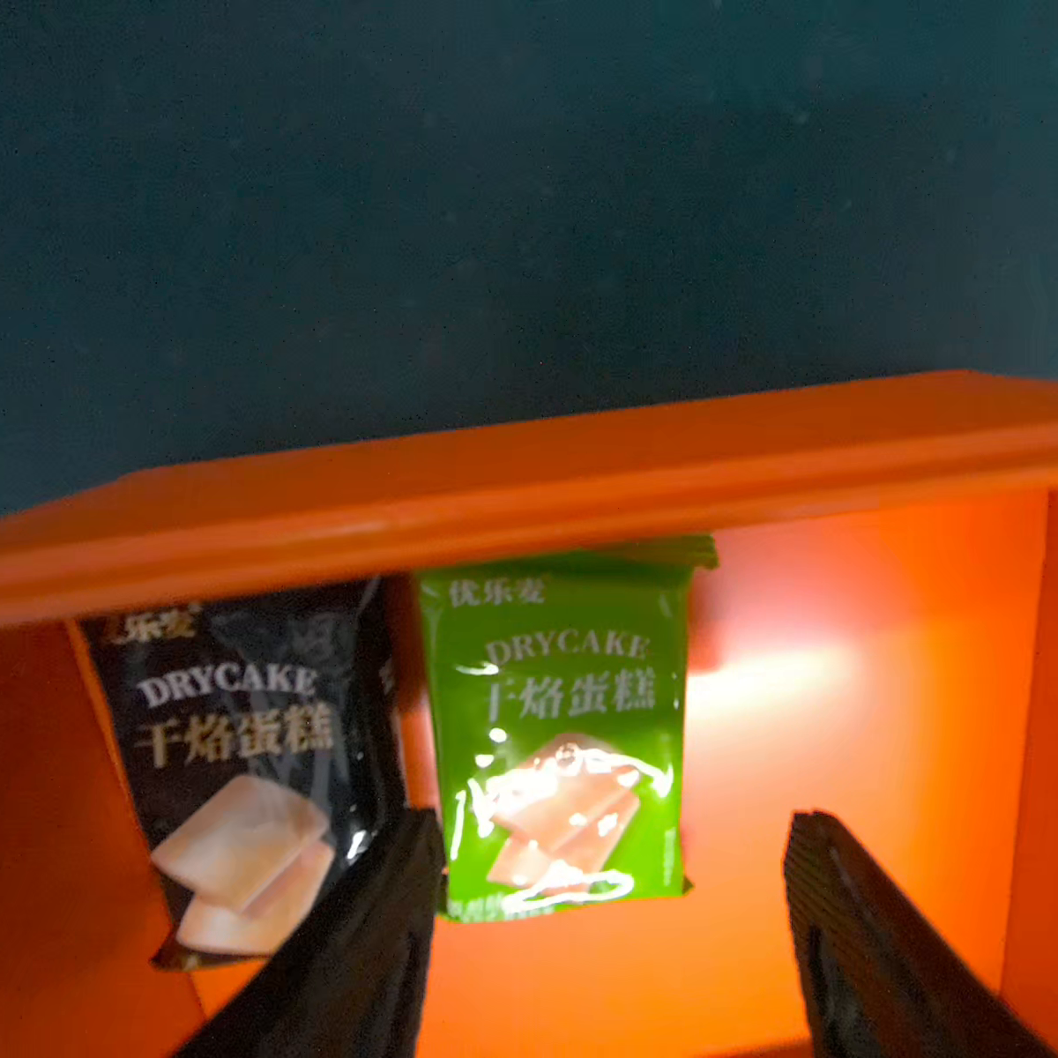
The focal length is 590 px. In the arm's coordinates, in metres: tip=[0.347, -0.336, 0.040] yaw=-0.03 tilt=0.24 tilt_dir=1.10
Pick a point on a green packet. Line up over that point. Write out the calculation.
Green packet: pixel (562, 733)
Where the gripper would land: (612, 806)
Error right in the picture ≈ -0.008 m
Error up in the picture ≈ 0.014 m
Picture right, in the arm's axes = (cos(yaw), sin(yaw)) = (cos(-0.03), sin(-0.03)) = (1.000, -0.030)
Picture up, in the arm's axes = (-sin(yaw), cos(yaw)) = (0.030, 1.000)
Move = error right * picture right + error up * picture up = -0.008 * (1.000, -0.030) + 0.014 * (0.030, 1.000) = (-0.008, 0.014) m
Goal = tip + move = (0.347, -0.336) + (-0.008, 0.014) = (0.339, -0.322) m
Length of the move = sqrt((-0.008)^2 + 0.014^2) = 0.016 m
Lined up before moving (within 0.02 m)? 0.016 < 0.02, so yes
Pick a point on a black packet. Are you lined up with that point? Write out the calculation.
Black packet: pixel (247, 778)
Where the gripper would land: (612, 806)
Error right in the picture ≈ -0.059 m
Error up in the picture ≈ 0.010 m
Picture right, in the arm's axes = (cos(yaw), sin(yaw)) = (cos(-0.03), sin(-0.03)) = (1.000, -0.030)
Picture up, in the arm's axes = (-sin(yaw), cos(yaw)) = (0.030, 1.000)
Move = error right * picture right + error up * picture up = -0.059 * (1.000, -0.030) + 0.010 * (0.030, 1.000) = (-0.059, 0.012) m
Goal = tip + move = (0.347, -0.336) + (-0.059, 0.012) = (0.288, -0.324) m
Length of the move = sqrt((-0.059)^2 + 0.012^2) = 0.060 m
Lined up (within 0.02 m)? 0.060 >= 0.02, so no
